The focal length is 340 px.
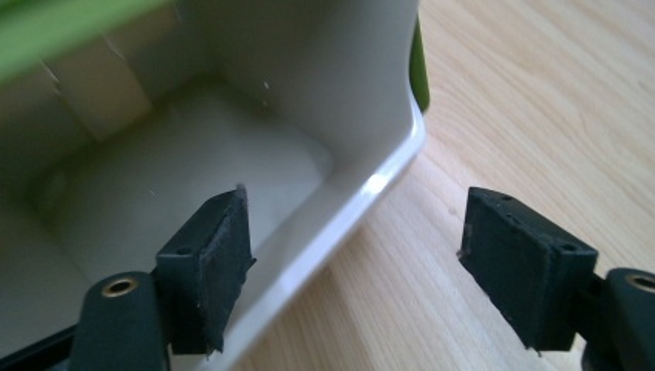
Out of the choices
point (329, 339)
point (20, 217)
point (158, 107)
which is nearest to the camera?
point (329, 339)

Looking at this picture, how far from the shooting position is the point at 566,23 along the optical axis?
26.5 centimetres

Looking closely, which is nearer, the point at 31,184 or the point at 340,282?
the point at 340,282

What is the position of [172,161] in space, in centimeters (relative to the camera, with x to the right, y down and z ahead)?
(-9.7, -1.5, 21.0)

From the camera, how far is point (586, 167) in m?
0.195

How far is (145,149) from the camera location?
215 mm

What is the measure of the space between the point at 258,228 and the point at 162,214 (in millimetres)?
58

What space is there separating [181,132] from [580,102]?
265 mm

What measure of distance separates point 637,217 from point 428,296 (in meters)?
0.123

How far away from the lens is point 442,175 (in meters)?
0.201

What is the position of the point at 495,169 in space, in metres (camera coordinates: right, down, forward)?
(0.101, -0.010, 0.201)

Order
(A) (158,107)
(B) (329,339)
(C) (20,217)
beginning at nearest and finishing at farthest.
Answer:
1. (B) (329,339)
2. (C) (20,217)
3. (A) (158,107)

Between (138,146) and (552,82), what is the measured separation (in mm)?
285

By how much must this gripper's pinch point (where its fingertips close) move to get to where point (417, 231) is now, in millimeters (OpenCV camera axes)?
(41, 19, 71)

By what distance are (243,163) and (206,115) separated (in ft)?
0.161

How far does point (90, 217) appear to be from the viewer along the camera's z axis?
19.3cm

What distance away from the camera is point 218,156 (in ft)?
0.693

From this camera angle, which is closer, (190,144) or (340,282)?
(340,282)

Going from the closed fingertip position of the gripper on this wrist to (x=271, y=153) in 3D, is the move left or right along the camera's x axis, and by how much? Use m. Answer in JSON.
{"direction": "left", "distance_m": 0.044}

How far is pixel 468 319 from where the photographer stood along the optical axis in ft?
0.529

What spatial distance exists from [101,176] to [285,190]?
11.5cm

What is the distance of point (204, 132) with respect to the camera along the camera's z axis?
0.221m

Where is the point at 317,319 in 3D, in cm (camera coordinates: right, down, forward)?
(-0.5, 6.5, 16.2)

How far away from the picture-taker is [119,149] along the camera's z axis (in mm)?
215

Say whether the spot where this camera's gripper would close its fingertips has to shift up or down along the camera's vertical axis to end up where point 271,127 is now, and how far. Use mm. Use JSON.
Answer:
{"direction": "up", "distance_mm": 44}

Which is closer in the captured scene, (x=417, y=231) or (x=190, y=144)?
(x=417, y=231)

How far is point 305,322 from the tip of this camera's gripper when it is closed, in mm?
79
